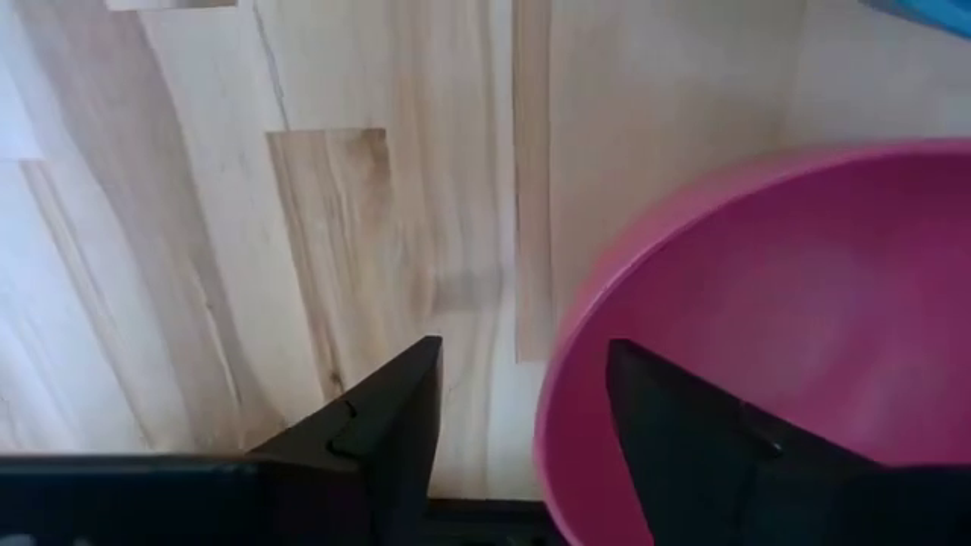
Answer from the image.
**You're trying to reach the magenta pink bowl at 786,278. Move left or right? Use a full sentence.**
In this image, the magenta pink bowl at 786,278 sits on the gripper's right.

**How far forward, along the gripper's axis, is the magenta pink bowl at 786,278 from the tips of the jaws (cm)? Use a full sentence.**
The approach-axis offset between the TCP and the magenta pink bowl at 786,278 is 6.0 centimetres.

